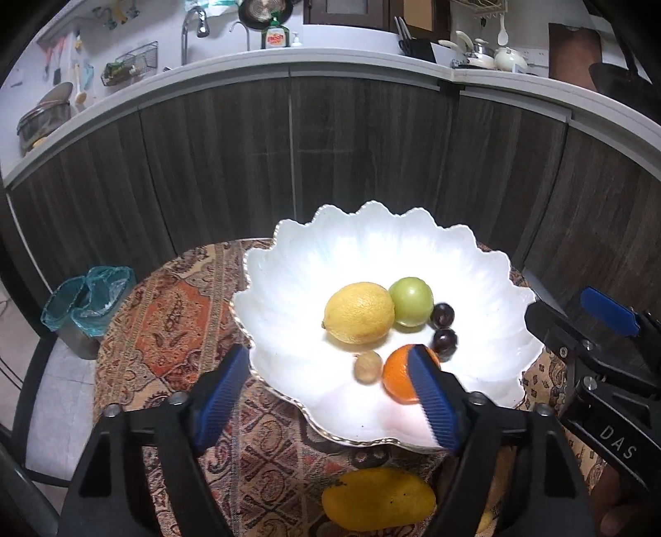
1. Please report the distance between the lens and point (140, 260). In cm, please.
68.5 centimeters
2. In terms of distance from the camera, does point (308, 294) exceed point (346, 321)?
yes
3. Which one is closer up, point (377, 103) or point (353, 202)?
point (377, 103)
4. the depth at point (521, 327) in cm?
18.1 centimeters
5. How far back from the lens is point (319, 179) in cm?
63.8 centimeters
